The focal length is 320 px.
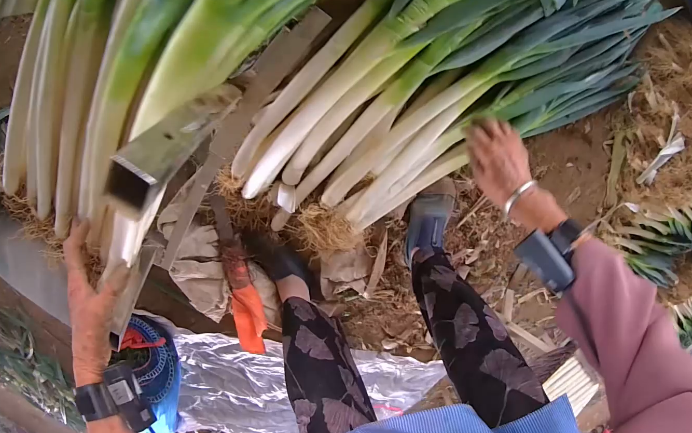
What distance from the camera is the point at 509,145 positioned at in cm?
36.1

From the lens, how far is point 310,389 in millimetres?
434

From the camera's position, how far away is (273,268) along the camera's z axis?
631mm

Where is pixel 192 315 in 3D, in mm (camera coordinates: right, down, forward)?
(-417, 256, 754)

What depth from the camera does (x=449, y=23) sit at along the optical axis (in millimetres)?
306

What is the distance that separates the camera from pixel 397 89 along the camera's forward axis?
407 millimetres

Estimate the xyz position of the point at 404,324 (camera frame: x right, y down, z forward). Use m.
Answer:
(0.169, 0.319, 0.898)

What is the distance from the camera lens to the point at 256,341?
0.610 m

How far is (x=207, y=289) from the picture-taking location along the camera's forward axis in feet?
1.912

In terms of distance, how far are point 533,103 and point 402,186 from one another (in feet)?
0.978

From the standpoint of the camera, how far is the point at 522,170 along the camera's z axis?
35.2cm

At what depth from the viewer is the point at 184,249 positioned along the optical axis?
52.5 cm

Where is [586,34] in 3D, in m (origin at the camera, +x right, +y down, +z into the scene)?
(0.424, -0.347, 0.387)

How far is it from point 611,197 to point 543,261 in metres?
0.793

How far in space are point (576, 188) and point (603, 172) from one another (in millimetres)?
133

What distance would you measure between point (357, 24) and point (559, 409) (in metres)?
0.532
